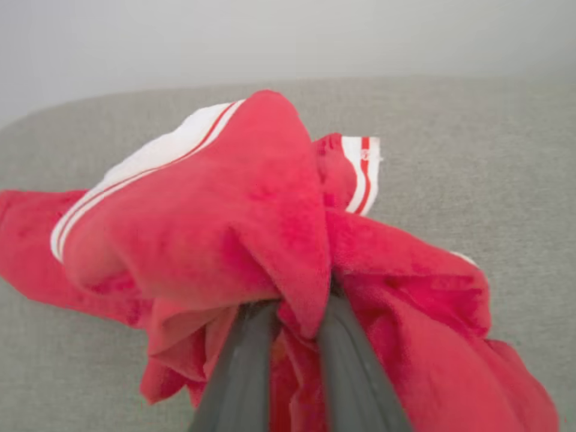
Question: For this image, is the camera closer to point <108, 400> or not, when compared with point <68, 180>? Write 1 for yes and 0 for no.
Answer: 1

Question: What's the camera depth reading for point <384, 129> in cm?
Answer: 25.2 cm

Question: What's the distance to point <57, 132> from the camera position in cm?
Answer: 24.6 cm

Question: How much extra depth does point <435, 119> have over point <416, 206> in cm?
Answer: 4.1 cm

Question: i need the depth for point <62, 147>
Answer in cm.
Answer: 23.9 cm

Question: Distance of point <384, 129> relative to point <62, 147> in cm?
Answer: 26.9 cm

